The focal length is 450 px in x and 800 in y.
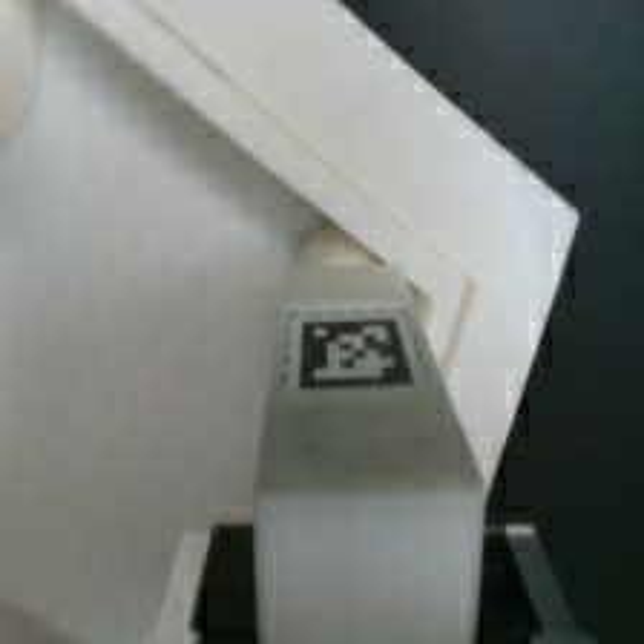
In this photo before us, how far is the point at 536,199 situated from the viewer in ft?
0.383

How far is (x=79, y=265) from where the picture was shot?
14.6 cm

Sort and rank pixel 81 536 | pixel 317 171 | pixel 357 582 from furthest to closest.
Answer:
pixel 81 536 → pixel 317 171 → pixel 357 582

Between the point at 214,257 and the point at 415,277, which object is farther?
the point at 214,257

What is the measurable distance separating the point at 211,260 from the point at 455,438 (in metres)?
0.100

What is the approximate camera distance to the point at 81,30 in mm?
134

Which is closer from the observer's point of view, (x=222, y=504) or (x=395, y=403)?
(x=395, y=403)

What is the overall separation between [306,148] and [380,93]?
0.065 ft

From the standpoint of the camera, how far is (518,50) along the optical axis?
0.138m

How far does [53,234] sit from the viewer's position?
14.4 cm

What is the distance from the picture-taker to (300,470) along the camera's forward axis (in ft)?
0.201

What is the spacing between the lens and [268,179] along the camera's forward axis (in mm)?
142

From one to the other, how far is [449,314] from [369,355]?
1.92 inches

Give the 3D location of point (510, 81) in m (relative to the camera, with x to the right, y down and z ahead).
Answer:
(0.056, -0.040, 0.139)

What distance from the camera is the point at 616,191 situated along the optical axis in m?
0.146

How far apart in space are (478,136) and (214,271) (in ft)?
0.272

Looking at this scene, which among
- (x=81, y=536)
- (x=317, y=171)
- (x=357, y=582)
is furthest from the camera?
(x=81, y=536)

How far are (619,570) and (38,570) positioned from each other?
21.4 centimetres

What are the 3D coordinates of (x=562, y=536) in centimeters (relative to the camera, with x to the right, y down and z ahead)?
(8.6, 4.5, 16.7)

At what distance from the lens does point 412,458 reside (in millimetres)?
62

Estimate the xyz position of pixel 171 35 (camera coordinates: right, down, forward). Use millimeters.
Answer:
(-37, -38, 109)

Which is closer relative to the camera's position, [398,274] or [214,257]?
[398,274]

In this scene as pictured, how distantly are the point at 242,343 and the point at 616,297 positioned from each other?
4.92 inches
